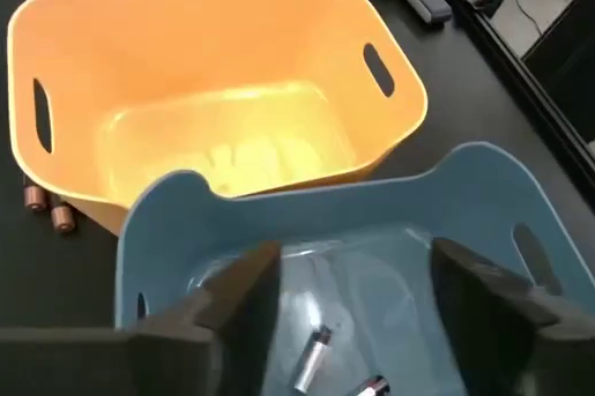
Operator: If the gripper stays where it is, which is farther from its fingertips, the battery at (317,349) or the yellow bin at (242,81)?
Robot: yellow bin
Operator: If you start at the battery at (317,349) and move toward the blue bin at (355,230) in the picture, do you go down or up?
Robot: up
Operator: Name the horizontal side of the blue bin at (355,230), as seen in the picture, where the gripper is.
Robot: left
